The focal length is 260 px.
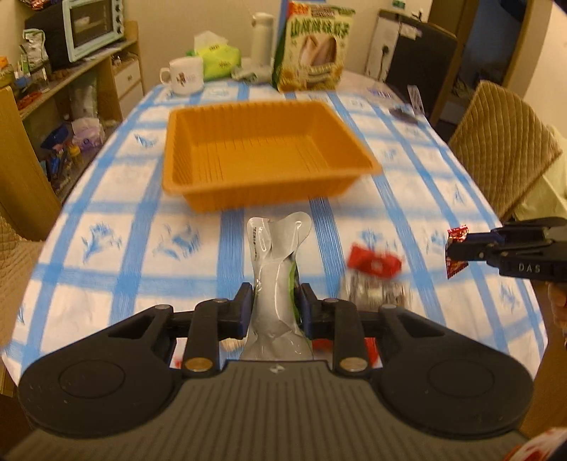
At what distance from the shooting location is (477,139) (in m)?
0.774

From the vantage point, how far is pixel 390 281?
272mm

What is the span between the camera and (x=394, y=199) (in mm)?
394

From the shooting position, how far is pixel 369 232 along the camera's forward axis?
0.343 m

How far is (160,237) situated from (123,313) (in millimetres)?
105

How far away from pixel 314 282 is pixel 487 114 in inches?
39.26

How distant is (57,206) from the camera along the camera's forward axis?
680mm

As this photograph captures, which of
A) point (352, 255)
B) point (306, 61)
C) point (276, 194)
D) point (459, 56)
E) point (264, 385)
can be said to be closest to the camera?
point (264, 385)

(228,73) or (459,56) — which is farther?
(459,56)

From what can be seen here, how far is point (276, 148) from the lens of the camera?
44.3cm

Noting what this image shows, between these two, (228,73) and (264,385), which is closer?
(264,385)

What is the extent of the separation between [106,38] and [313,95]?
1.068m

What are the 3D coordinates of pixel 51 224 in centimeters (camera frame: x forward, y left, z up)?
(72.1, 83.8, 0.1)

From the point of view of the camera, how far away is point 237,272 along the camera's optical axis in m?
0.285

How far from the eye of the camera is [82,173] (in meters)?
0.829

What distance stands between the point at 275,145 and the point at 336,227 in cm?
19.4

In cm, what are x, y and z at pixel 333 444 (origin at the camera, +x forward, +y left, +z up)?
(3.5, -1.0, -4.1)
